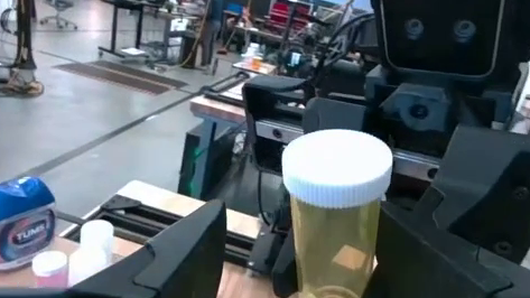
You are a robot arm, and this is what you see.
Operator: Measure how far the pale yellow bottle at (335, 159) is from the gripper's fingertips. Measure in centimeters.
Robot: Around 2.1 centimeters
